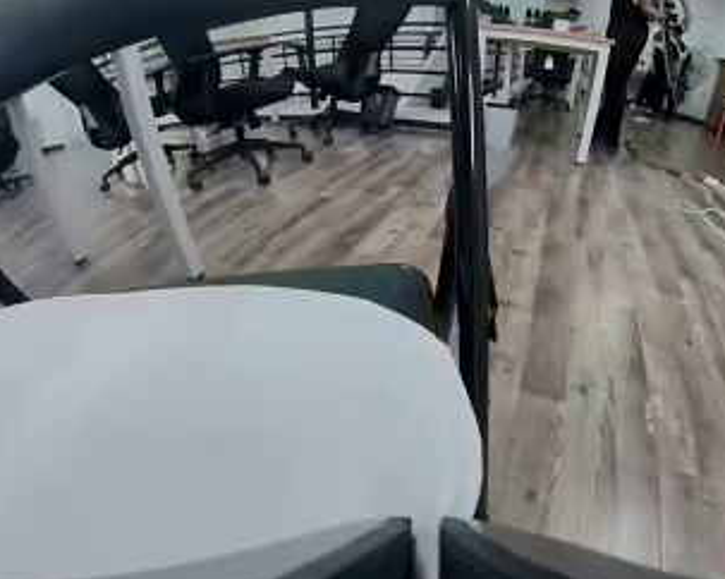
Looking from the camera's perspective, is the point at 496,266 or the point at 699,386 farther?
the point at 496,266

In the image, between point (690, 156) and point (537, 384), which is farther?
point (690, 156)

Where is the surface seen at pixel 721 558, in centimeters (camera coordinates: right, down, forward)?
(57.4, 42.6, 30.8)

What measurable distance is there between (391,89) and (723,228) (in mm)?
2208

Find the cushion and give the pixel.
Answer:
(178, 424)

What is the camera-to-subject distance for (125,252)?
133.3cm

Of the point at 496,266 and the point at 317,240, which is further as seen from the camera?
the point at 317,240

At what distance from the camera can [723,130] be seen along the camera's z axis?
136.54 inches

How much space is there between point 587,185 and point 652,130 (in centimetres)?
291.1

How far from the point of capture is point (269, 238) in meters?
1.28

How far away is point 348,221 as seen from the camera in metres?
1.34

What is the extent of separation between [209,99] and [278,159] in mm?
573

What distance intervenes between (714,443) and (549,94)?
462.3cm

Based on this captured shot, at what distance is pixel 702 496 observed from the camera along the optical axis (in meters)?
0.40

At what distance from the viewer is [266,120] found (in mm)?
2888

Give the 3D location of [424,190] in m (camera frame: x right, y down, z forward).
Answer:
(0.259, -0.432, 1.541)

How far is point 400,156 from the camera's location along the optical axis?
197.0 centimetres

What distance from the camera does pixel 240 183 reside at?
5.911ft
